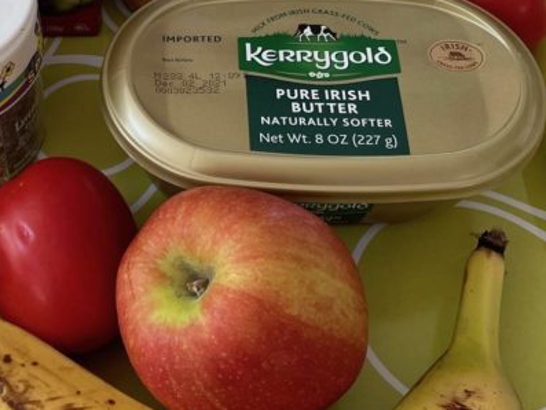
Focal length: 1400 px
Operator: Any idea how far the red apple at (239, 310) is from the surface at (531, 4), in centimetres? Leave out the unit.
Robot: 18.3
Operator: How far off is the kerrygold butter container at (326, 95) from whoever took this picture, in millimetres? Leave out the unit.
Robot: 458
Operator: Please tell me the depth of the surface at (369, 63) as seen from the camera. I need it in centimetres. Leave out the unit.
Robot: 46.7
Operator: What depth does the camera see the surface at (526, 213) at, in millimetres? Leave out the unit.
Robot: 491
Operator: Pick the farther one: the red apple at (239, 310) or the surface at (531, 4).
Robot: surface at (531, 4)
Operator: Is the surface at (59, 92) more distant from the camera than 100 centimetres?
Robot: No
